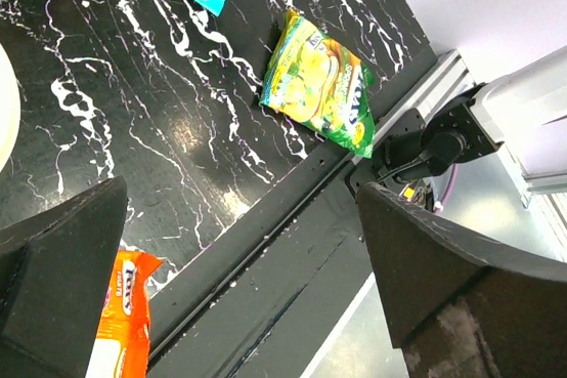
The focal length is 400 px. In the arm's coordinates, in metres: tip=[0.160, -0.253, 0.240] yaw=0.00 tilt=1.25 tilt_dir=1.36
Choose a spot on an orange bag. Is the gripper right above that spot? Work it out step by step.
Orange bag: pixel (120, 352)
Spot straight below the gripper: (102, 230)
Error right in the picture ~ 0.015 m
Error up in the picture ~ -0.088 m
Picture right, in the arm's axes = (cos(yaw), sin(yaw)) = (cos(0.00), sin(0.00)) = (1.000, 0.000)
Picture up, in the arm's axes = (-sin(yaw), cos(yaw)) = (0.000, 1.000)
Move = error right * picture right + error up * picture up = 0.015 * (1.000, 0.000) + (-0.088) * (0.000, 1.000) = (0.015, -0.088) m
Goal = tip + move = (0.160, -0.253) + (0.015, -0.088) = (0.175, -0.341) m
Distance to move = sqrt(0.015**2 + (-0.088)**2) = 0.089 m
Lined up (within 0.02 m)? 0.089 >= 0.02, so no
